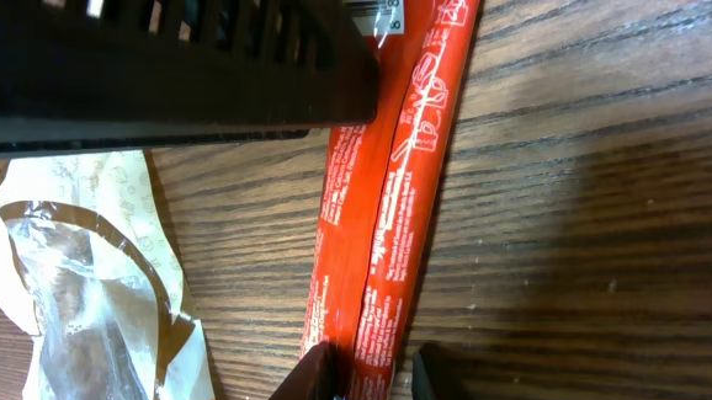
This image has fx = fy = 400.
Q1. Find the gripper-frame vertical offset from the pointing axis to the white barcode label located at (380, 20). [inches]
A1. up 2.9

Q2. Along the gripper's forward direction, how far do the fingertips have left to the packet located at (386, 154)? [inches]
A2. 0.4

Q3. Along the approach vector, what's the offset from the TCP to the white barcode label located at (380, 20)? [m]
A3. 0.026

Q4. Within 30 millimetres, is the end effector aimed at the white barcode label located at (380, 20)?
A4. no

